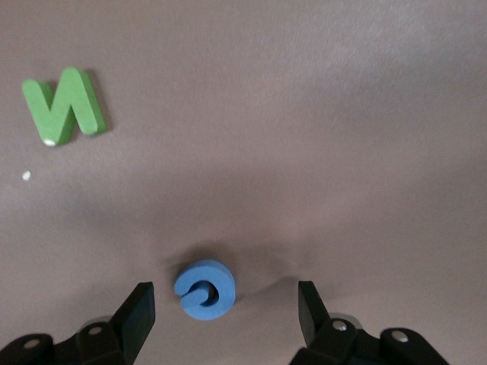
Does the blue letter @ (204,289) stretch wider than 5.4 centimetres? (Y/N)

N

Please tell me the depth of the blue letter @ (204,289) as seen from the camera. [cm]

It's 15.2 centimetres away.

